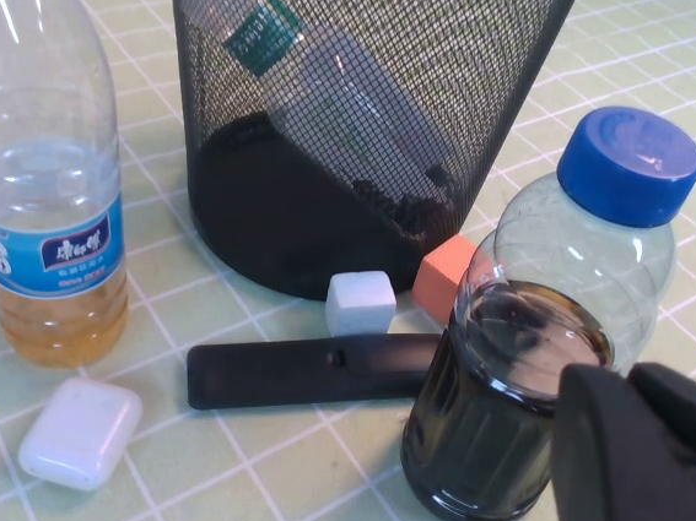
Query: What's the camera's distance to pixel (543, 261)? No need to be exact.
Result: 25 cm.
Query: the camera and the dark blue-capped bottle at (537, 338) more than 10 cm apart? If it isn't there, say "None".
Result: Yep.
